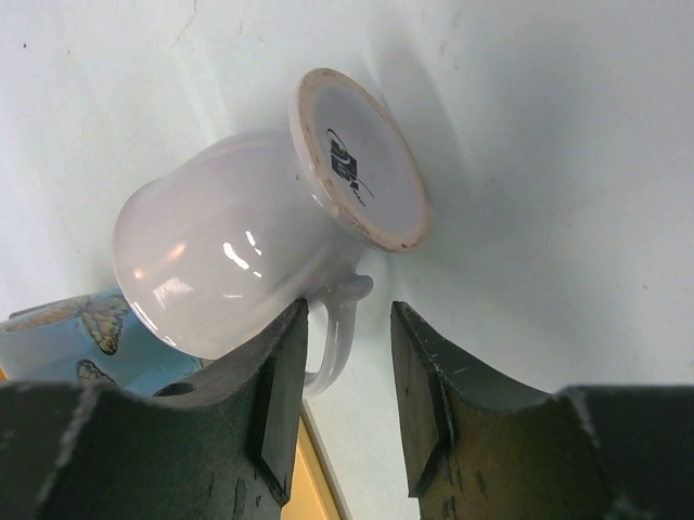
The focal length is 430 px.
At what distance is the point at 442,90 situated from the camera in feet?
0.493

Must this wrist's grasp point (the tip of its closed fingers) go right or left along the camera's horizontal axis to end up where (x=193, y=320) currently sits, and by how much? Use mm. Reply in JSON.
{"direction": "left", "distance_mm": 53}

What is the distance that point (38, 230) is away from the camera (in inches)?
17.99

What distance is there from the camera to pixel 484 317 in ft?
0.536

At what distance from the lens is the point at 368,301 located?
19.7cm

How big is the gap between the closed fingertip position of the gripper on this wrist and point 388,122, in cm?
7.1

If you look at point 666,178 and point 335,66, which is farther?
point 335,66

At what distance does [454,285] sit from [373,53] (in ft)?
0.313

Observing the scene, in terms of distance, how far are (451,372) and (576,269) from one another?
0.259 ft

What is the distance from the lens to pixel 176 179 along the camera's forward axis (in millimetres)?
146

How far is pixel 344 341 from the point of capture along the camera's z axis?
0.536ft

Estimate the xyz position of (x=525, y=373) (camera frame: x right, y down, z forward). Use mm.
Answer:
(65, 42, 159)

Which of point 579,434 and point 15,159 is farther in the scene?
point 15,159

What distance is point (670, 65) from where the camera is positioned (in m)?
0.112

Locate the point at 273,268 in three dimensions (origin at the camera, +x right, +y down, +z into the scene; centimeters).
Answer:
(-2.5, 0.2, 13.4)

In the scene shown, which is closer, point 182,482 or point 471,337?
point 182,482

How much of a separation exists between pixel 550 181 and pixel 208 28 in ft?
0.602

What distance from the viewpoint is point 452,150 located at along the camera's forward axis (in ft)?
0.504

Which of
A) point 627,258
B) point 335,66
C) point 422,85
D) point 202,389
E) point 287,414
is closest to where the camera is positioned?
point 202,389

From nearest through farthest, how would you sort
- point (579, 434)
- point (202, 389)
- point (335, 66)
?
point (579, 434), point (202, 389), point (335, 66)

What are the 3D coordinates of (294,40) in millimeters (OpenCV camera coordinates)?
(-25, -97, 184)

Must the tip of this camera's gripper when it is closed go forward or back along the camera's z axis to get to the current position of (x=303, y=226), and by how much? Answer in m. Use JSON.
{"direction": "back", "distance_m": 0.019}

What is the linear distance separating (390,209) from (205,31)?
156mm

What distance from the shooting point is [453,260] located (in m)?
0.165

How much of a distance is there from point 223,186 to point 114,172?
9.18 inches

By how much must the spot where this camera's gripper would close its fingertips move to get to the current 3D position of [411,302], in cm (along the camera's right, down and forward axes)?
(2.7, 0.0, 3.3)

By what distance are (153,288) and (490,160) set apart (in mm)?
124
